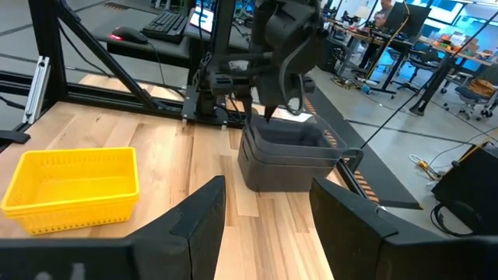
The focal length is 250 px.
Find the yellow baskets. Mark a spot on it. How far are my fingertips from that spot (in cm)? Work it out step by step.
Where the fingertips would meet: at (271, 184), depth ≈ 10.9 cm
Yellow baskets: at (74, 187), depth ≈ 41.8 cm
Ahead = object depth - fingertip depth = 41.8 - 10.9 = 30.9 cm
Right of the fingertips ≈ -30.0 cm
Down from the fingertips ≈ 5.8 cm
Straight-line distance = √(ahead² + right² + down²) = √(30.9² + (-30.0)² + 5.8²) = 43.5 cm
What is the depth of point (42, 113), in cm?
55.9
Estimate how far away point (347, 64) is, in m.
4.59
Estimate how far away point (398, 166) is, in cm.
251.3
